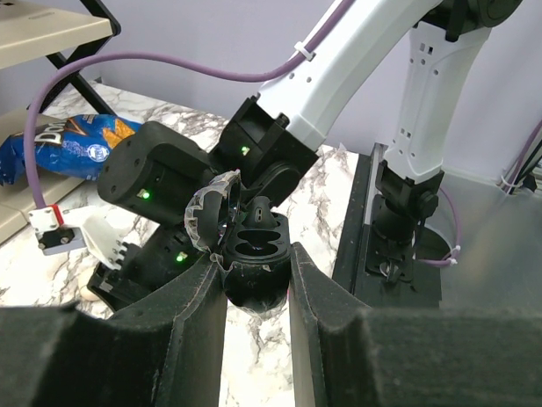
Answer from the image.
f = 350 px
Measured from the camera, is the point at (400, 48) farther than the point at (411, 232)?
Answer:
yes
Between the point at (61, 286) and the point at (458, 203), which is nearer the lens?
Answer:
the point at (61, 286)
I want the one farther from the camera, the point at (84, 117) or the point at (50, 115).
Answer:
the point at (50, 115)
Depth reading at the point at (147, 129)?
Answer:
0.256 m
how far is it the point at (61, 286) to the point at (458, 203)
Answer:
0.690 m
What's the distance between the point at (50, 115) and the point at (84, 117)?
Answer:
0.212 m
